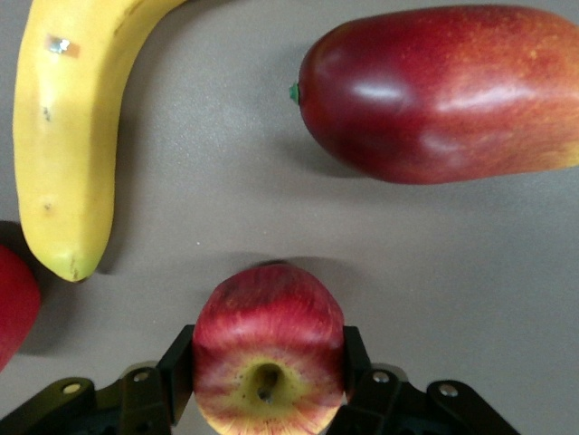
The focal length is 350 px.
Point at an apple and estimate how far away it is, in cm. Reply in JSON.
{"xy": [268, 333], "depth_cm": 13.2}
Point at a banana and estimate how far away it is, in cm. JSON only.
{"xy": [81, 45], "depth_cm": 13.5}
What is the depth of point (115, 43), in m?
0.142
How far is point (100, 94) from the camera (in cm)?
14.6
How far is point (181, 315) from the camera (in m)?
0.196
